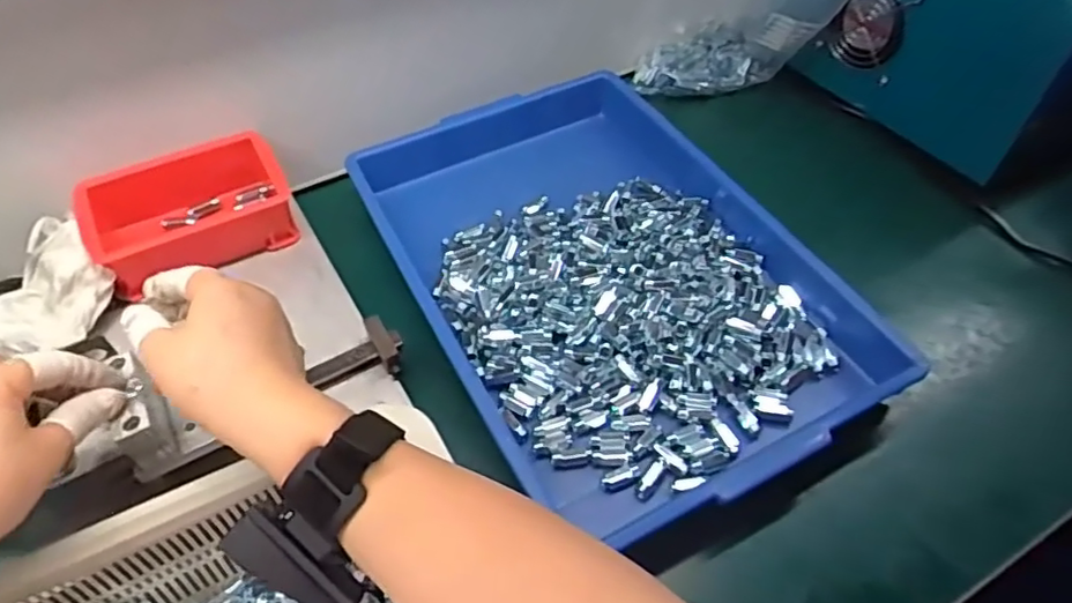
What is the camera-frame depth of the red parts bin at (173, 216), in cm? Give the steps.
Edges: (85, 248), (287, 180)
Real size across the view ≈ 17.5 cm
Size in pixels = sqrt((287 - 85)^2 + (248 - 180)^2) = 213 px
Focal length ≈ 680 px
Depth = focal length * real size / size in pixels = 680 * 17.5 / 213 = 55.9 cm
